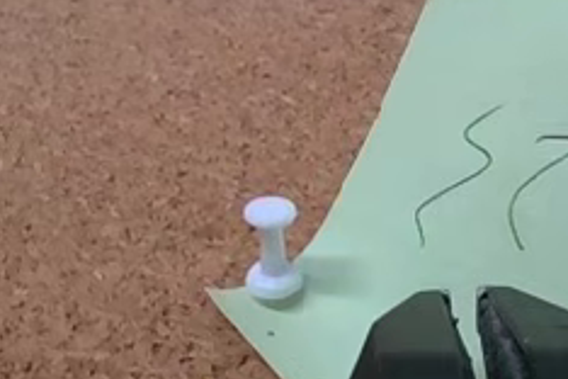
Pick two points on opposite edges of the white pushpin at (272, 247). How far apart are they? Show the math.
Actual span ≈ 1.4 cm
Opposite edges: (271, 197), (274, 299)
Span in pixels = √((274 − 271)² + (299 − 197)²) = 102 px
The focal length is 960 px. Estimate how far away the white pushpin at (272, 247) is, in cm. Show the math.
Depth = focal length × actual span / span in pixels = 960 × 1.4 / 102 = 13.2 cm
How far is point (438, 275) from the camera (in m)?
0.124
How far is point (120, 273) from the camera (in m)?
0.136
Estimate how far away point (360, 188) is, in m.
0.134
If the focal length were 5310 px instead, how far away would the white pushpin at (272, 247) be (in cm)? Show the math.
Depth = focal length × actual span / span in pixels = 5310 × 1.4 / 102 = 72.9 cm
